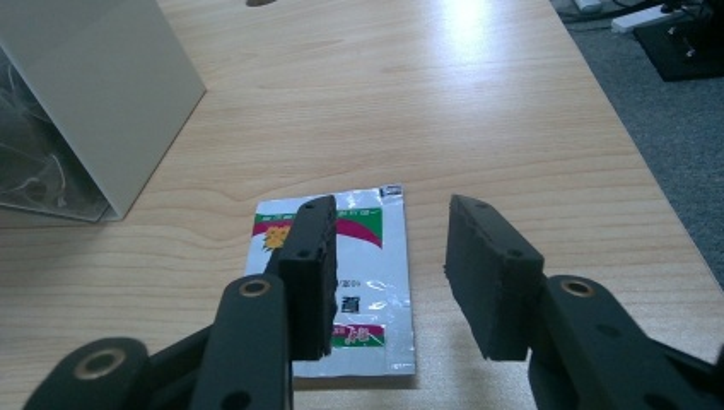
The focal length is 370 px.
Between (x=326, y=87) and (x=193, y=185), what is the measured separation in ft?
0.35

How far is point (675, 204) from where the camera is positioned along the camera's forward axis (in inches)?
32.83

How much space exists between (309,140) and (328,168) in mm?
28

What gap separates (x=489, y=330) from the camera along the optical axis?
77 millimetres

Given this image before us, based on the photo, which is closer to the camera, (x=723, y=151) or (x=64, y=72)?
(x=64, y=72)

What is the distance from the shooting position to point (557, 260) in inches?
5.49

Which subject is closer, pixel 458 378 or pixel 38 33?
pixel 458 378

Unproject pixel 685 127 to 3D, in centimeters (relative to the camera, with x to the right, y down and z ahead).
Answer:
(85.1, -20.6, 96.3)

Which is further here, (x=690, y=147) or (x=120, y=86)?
(x=690, y=147)

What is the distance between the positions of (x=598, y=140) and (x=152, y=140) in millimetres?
245

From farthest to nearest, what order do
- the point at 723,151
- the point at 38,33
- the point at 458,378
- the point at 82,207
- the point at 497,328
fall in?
the point at 723,151
the point at 82,207
the point at 38,33
the point at 458,378
the point at 497,328

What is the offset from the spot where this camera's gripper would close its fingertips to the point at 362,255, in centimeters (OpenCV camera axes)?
(-0.8, 1.2, 4.1)

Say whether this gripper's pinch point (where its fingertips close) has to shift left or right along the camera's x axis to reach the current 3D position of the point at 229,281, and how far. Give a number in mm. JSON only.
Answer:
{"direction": "left", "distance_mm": 67}

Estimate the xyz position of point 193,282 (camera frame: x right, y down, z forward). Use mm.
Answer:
(-75, 35, 167)

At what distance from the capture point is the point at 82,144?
0.18m

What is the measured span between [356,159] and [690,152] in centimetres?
109.3

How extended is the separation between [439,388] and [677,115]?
1246 mm

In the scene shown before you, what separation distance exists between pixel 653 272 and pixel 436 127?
0.378ft

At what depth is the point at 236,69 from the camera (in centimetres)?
29.6

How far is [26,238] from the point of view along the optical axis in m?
0.21

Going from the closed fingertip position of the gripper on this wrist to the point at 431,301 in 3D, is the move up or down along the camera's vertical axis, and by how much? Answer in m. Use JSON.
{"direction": "down", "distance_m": 0.028}

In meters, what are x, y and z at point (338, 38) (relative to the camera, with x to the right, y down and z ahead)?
(-0.017, -0.132, 0.292)

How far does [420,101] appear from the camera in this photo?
0.22 meters

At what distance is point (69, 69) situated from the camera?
0.583 ft

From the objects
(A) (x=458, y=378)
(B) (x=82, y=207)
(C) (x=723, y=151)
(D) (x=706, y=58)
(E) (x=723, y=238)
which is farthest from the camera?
(D) (x=706, y=58)

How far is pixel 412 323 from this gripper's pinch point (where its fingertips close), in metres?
0.04

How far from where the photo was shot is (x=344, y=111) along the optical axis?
0.23 m
